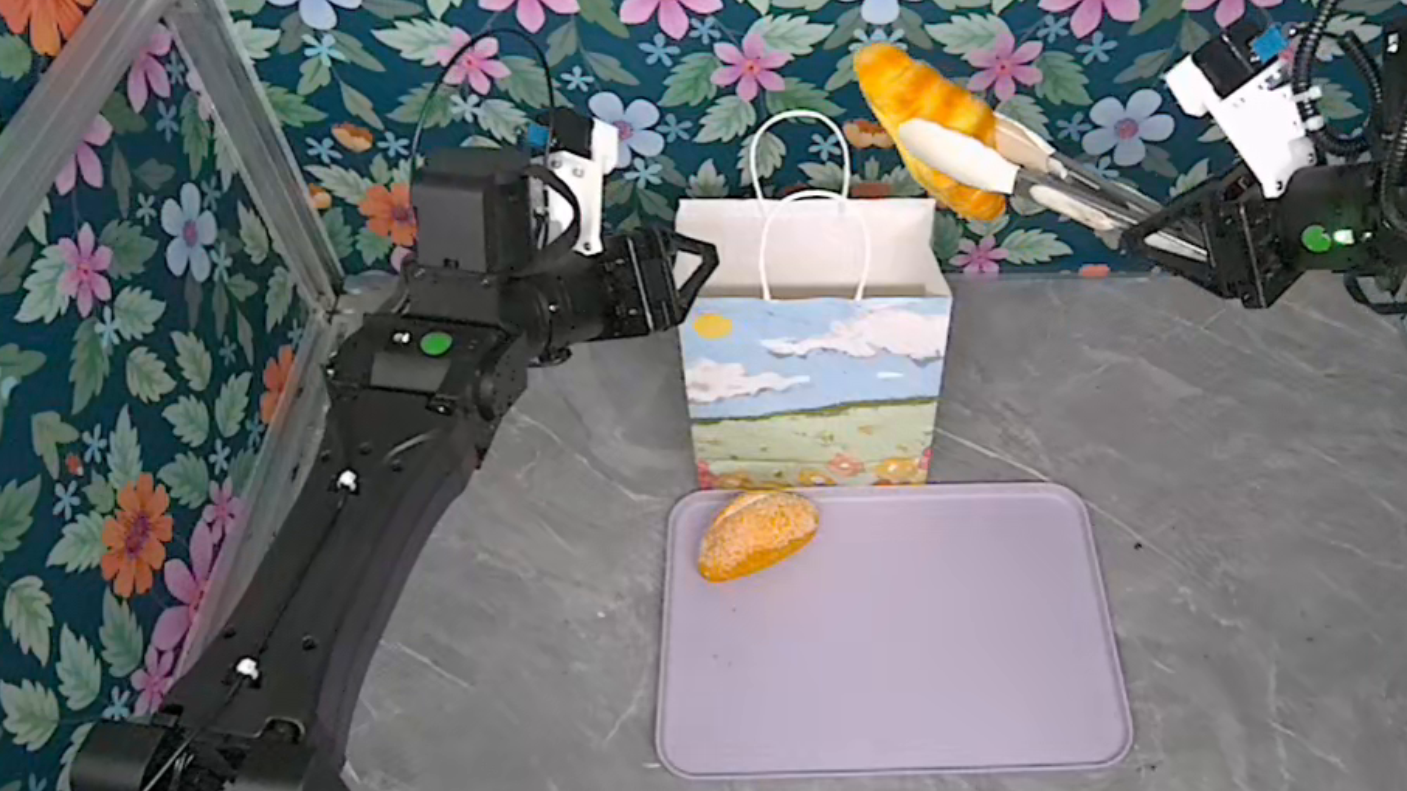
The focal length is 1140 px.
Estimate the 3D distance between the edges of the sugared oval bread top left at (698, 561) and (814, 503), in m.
0.11
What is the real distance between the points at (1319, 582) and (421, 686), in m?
0.78
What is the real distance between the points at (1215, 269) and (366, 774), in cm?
74.0
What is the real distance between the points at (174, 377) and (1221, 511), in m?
0.96
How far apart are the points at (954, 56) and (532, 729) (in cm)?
70.2
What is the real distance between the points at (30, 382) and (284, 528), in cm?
47.6
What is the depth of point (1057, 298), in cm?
122.0
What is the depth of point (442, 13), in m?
1.02
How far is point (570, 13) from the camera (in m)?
1.02
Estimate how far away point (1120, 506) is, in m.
1.05
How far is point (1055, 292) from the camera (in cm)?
122.3
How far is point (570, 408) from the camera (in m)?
1.14
